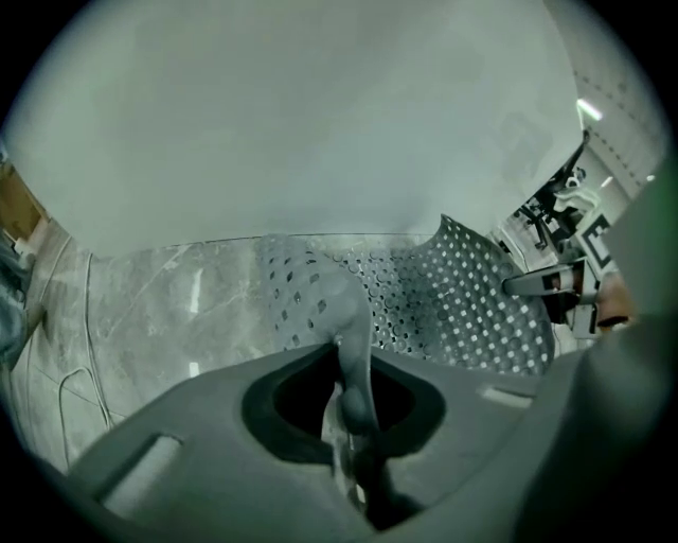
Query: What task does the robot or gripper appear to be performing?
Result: It appears to be lifting or moving a flexible grey sheet perforated with holes.
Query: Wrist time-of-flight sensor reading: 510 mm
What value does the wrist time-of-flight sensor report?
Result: 510 mm
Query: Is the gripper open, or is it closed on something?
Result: Closed on something
Query: Please report the distance between the lens and the bathtub located at (318, 128). (in millimeters) A rough figure will do. Write numbers in words.
Result: one hundred sixty-three millimetres
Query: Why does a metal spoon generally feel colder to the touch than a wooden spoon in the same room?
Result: Metal conducts heat away from the hand more quickly than wood does.
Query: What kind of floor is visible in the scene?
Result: A shiny, light grey floor
